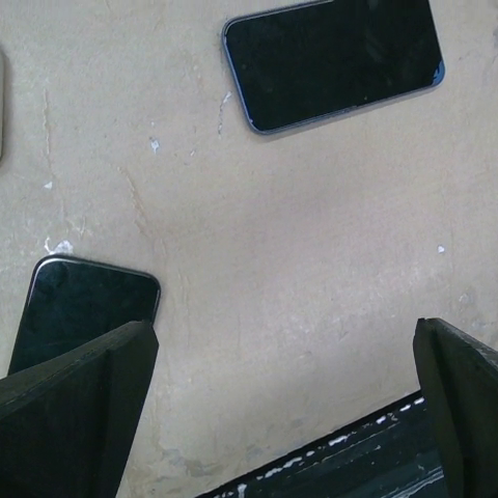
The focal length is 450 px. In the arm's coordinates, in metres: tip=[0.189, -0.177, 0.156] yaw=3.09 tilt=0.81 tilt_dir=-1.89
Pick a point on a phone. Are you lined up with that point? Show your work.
Phone: at (331, 56)
Spot straight below the gripper: (234, 278)
Offset right in the picture ≈ 0.061 m
Offset up in the picture ≈ 0.144 m
Picture right, in the arm's axes = (cos(yaw), sin(yaw)) = (cos(3.09), sin(3.09)) = (-0.999, 0.052)
Picture up, in the arm's axes = (-sin(yaw), cos(yaw)) = (-0.052, -0.999)
Move = offset right * picture right + offset up * picture up = 0.061 * (-0.999, 0.052) + 0.144 * (-0.052, -0.999) = (-0.068, -0.141) m
Goal = tip + move = (0.189, -0.177) + (-0.068, -0.141) = (0.121, -0.318) m
Length of the move = sqrt((-0.068)^2 + (-0.141)^2) = 0.157 m
Lined up (within 0.02 m)? 0.157 >= 0.02, so no
